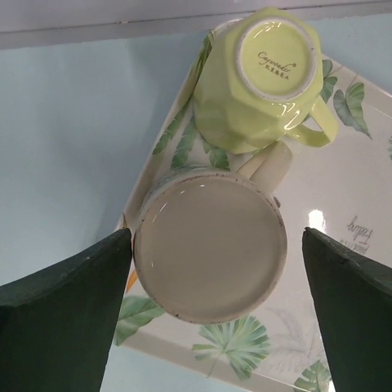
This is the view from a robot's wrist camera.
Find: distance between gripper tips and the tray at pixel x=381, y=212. Around 23.2 cm, I'd say.
